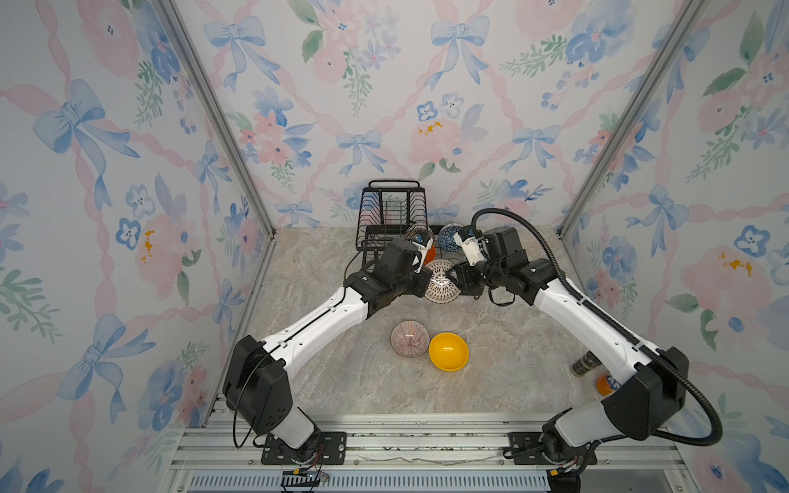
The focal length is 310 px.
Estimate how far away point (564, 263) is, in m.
1.137
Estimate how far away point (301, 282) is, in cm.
107.3
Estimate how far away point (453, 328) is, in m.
0.966
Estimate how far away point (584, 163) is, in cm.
104.1
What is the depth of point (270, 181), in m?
1.086
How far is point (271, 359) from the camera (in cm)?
43.8
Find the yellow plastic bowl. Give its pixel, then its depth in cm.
(449, 351), 87.8 cm
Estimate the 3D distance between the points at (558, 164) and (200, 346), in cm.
123.7
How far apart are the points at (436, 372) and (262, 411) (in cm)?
54.3
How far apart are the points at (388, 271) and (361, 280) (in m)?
0.058
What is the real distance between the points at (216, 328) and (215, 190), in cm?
41.3
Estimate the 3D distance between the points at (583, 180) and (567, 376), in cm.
67.6
